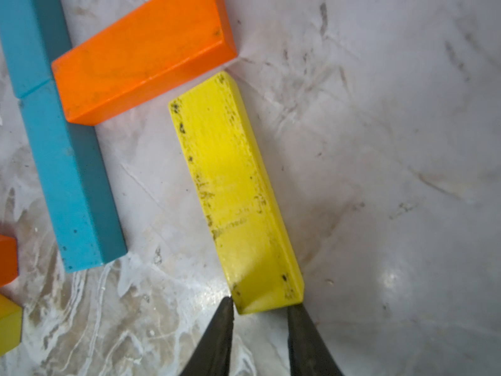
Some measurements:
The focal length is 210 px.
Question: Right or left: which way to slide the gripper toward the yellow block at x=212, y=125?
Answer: left

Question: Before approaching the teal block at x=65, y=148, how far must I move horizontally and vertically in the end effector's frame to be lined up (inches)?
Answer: left: 4in and up: 2in

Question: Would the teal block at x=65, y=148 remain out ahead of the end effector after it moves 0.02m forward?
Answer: yes

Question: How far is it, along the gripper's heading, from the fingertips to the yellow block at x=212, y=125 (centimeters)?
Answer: 2cm

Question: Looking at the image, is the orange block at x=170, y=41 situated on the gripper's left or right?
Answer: left

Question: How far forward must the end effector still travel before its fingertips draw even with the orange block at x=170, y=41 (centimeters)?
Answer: 4cm

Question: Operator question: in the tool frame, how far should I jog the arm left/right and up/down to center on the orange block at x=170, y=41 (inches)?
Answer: left: 1in and up: 4in

